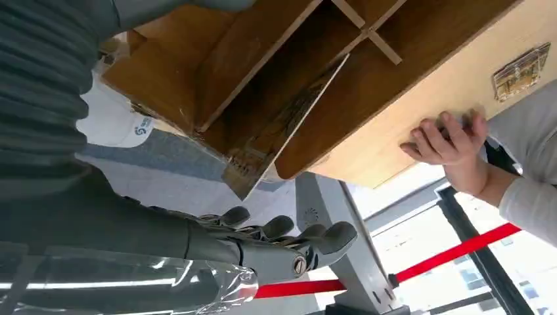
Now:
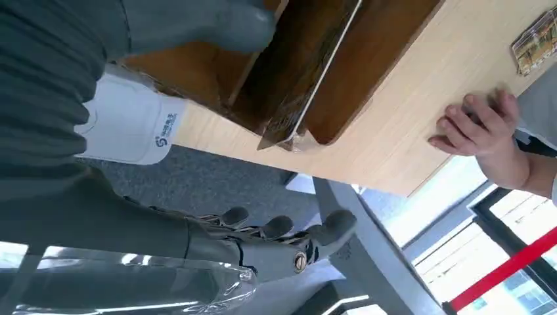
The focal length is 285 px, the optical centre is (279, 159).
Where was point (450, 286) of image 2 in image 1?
[403, 257]
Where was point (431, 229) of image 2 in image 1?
[398, 205]
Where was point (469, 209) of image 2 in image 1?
[436, 192]
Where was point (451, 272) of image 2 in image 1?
[407, 245]
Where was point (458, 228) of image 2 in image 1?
[422, 208]
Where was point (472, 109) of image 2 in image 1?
[445, 125]
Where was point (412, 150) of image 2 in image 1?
[383, 152]
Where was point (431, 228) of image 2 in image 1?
[398, 204]
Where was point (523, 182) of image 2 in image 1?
[479, 191]
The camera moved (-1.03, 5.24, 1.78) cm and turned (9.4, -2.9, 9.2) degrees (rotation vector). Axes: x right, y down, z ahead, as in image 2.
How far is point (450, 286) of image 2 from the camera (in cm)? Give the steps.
In image 1: (403, 257)
Lens distortion: small
Without the rotation = (403, 257) rotated by (-9.4, 2.9, -9.2) degrees = (449, 291)
Shift in y = 291 - 286 = 5 px, too small to triangulate
Depth ≈ 327.3 cm
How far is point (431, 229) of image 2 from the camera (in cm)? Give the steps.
In image 1: (398, 205)
Lens distortion: small
Without the rotation = (398, 205) rotated by (-9.4, 2.9, -9.2) degrees = (430, 234)
Shift in y = 234 - 229 = 5 px, too small to triangulate
Depth ≈ 310.2 cm
